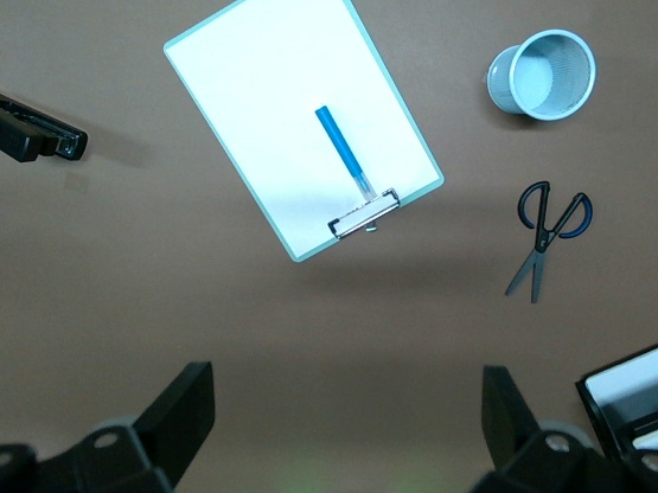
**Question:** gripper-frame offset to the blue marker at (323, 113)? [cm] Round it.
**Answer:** Move 6 centimetres to the left, 13 centimetres up and 40 centimetres forward.

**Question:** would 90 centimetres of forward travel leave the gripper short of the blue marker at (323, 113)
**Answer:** No

